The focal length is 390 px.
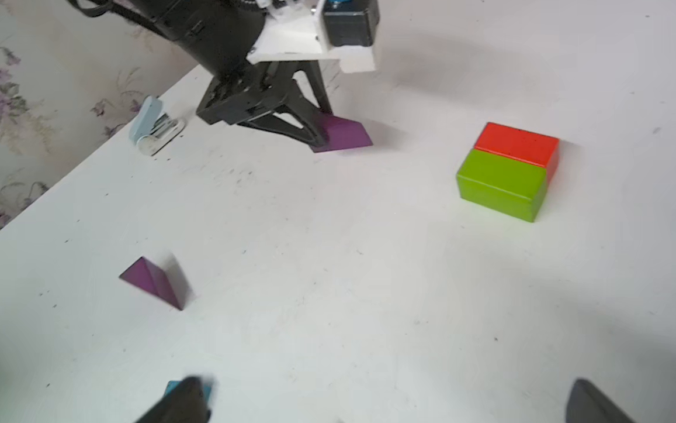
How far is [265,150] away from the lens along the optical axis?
0.46 m

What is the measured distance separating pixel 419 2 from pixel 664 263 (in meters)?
0.42

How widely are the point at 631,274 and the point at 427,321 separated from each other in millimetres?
136

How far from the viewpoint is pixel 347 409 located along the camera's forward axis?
27.1 cm

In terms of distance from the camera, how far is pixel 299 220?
378 millimetres

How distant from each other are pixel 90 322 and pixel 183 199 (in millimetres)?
138

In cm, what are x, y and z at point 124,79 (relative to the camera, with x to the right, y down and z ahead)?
(-34.1, -20.2, 66.0)

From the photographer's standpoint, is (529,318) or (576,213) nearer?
(529,318)

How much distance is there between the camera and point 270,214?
1.309 feet

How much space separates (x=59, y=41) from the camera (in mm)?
590

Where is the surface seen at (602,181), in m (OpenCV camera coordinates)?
(0.202, -0.021, 0.281)

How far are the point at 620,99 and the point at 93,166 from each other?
2.109 ft

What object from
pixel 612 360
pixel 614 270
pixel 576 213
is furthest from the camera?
pixel 576 213

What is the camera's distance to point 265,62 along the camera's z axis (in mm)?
281

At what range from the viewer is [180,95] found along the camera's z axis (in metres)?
0.61

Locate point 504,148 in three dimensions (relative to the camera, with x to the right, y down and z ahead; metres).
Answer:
(0.131, -0.046, 0.294)

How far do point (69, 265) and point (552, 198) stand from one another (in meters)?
0.50

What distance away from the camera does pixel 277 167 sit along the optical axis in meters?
0.43

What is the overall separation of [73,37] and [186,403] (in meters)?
0.67

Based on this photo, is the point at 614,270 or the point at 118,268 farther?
the point at 118,268

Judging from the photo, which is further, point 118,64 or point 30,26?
point 118,64

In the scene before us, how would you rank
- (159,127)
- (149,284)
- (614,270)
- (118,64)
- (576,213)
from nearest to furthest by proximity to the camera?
(614,270) < (576,213) < (149,284) < (159,127) < (118,64)

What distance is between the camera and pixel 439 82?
40.9 cm
